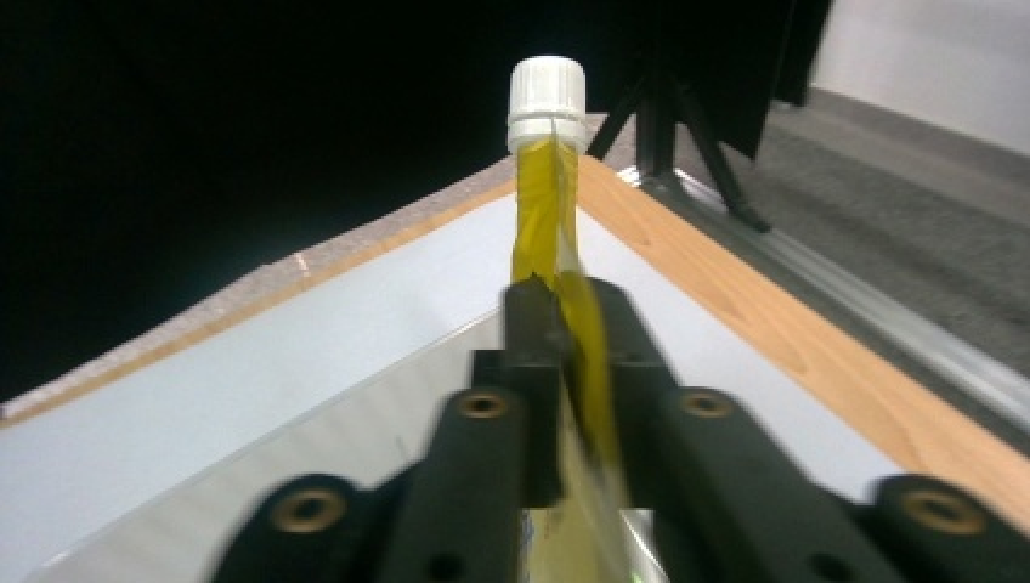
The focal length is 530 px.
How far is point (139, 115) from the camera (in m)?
0.928
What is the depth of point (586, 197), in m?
0.452
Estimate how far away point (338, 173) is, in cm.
117.9
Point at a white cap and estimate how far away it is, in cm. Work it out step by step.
Position in the image: (547, 81)
Edges: (511, 104), (584, 104)
Span in pixels = 584 - 511 = 73 px
True span: about 1.7 cm
Distance = focal length * true span / span in pixels = 530 * 1.7 / 73 = 12.3 cm
